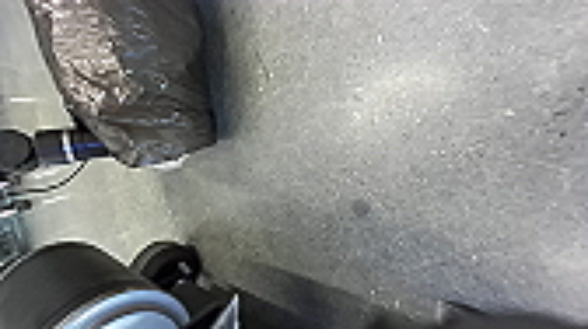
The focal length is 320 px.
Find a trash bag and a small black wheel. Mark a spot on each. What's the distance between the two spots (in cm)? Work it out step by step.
Trash bag: at (120, 43), depth ≈ 37.4 cm
Small black wheel: at (169, 264), depth ≈ 61.5 cm
Difference in the image plane ≈ 34.0 cm
Depth difference = 61.5 - 37.4 = 24.1 cm
Distance = √(difference in the image plane² + depth difference²) = √(34.0² + 24.1²) = 41.7 cm
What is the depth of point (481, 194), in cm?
29.1
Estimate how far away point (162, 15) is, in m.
0.38
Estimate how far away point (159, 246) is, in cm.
63.1
